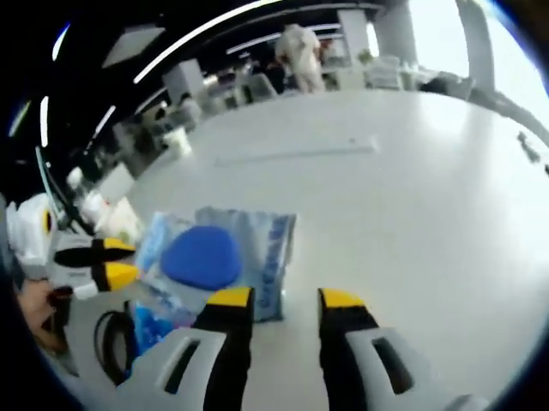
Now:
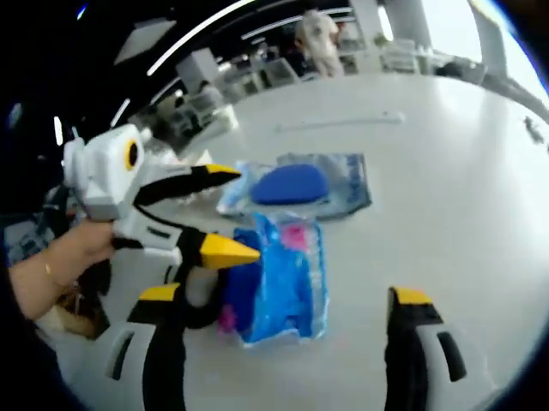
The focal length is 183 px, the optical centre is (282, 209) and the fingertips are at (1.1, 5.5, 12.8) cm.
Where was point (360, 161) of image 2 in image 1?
[288, 232]
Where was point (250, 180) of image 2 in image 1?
[166, 239]
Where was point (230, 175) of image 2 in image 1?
[124, 252]
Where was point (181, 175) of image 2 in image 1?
[82, 247]
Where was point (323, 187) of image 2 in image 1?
[232, 270]
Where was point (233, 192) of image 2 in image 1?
[148, 253]
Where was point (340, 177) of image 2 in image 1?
[256, 258]
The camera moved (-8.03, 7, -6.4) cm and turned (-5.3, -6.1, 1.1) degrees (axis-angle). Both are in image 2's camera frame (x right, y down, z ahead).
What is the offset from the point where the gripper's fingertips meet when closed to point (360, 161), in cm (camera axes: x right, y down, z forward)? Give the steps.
Match in image 1: (288, 232)
Lens distortion: too large to triangulate
Depth ≈ 22.0 cm
Right of the camera ≈ 10.3 cm
Down from the camera ≈ -6.4 cm
Offset = (right, down, depth) − fingertips = (10.3, -6.4, 22.0) − (1.1, 5.5, 12.8) = (9.2, -11.9, 9.2) cm
Between the fingers? no
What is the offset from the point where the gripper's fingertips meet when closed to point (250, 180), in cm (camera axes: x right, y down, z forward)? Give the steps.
Match in image 1: (166, 239)
Lens distortion: too large to triangulate
Depth ≈ 29.1 cm
Right of the camera = (x − centre x) × depth / focal length = (250 − 282) × 29.1 / 183 = -5.1 cm
Down from the camera = (y − centre y) × depth / focal length = (180 − 209) × 29.1 / 183 = -4.6 cm
Offset = (right, down, depth) − fingertips = (-5.1, -4.6, 29.1) − (1.1, 5.5, 12.8) = (-6.2, -10.1, 16.3) cm
Between the fingers? no
